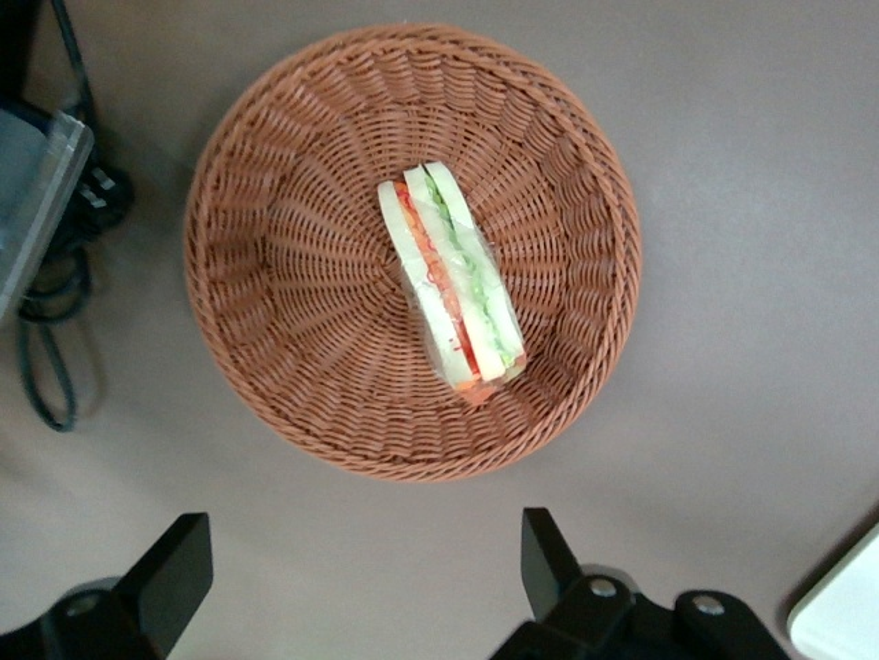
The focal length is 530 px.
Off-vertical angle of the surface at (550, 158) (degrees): 24
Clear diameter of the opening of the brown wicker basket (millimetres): 271
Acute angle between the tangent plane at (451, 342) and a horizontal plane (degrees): 14
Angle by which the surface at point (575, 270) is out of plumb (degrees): 30
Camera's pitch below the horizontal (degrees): 73
